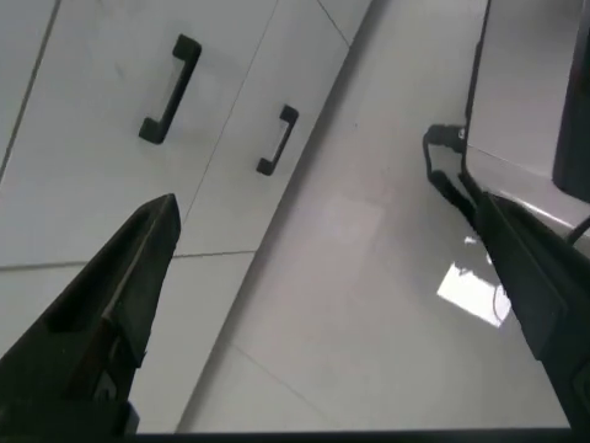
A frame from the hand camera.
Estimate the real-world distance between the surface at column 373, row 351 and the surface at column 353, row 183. 298 millimetres.
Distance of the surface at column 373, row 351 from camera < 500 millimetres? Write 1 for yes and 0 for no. 0
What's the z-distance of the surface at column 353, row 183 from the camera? 739 millimetres.
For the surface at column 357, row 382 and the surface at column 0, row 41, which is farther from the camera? The surface at column 357, row 382.
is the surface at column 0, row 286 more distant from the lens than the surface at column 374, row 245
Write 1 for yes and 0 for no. 0
